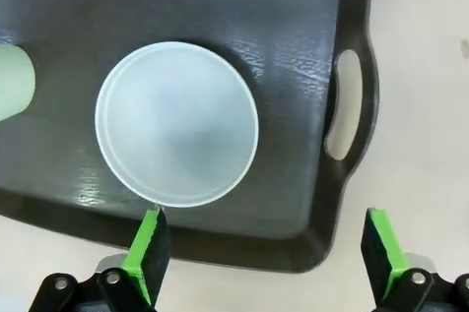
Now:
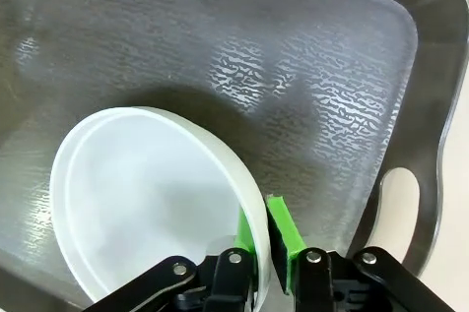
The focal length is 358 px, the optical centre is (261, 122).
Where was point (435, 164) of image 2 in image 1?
[364, 37]
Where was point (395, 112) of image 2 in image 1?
[335, 14]
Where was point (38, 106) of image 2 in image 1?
[90, 57]
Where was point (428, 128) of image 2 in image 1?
[356, 17]
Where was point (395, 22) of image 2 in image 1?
out of view
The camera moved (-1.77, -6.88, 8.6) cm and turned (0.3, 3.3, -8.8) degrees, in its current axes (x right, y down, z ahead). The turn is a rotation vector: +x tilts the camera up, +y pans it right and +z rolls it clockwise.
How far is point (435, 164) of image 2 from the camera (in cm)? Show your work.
In image 1: (364, 37)
Lens distortion: too large to triangulate
Depth by eye ≈ 16.2 cm
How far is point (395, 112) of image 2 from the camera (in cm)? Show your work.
In image 1: (335, 14)
Lens distortion: too large to triangulate
Depth by eye ≈ 18.3 cm
